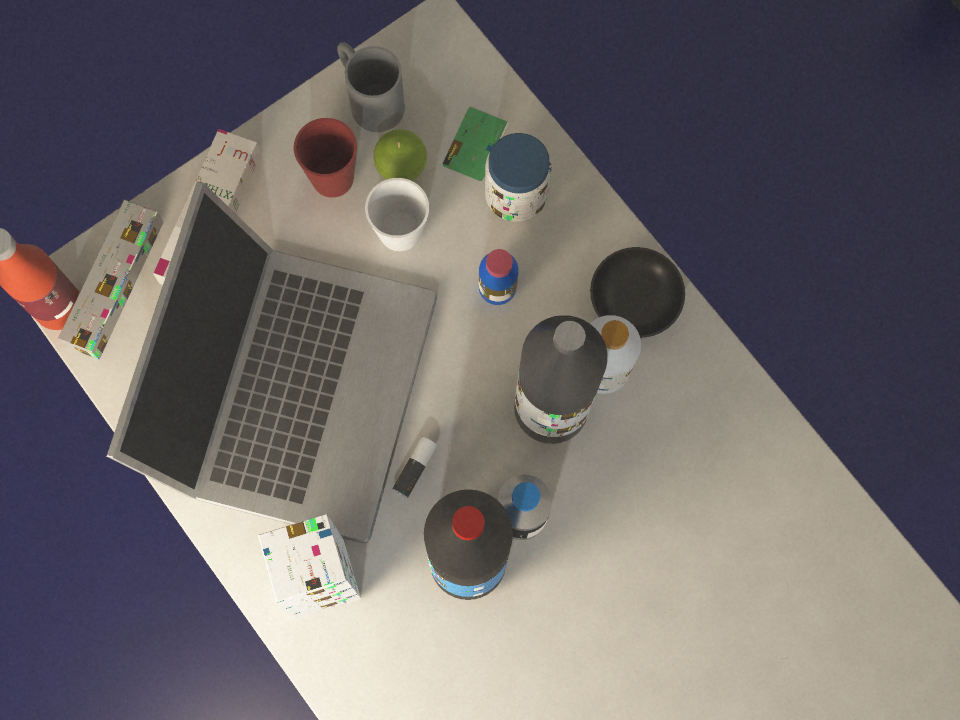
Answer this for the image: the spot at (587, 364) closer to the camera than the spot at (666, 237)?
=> Yes
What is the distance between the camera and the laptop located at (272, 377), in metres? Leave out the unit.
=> 1.67
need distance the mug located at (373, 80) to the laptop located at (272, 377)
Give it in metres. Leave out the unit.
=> 0.40
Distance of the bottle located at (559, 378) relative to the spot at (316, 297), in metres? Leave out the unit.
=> 0.40
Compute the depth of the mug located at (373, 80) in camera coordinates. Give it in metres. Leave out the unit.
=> 1.77
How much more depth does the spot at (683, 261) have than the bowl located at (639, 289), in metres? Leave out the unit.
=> 0.98
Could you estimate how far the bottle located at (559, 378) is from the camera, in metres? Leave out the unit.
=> 1.42
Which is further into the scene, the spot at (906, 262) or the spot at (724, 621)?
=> spot at (906, 262)
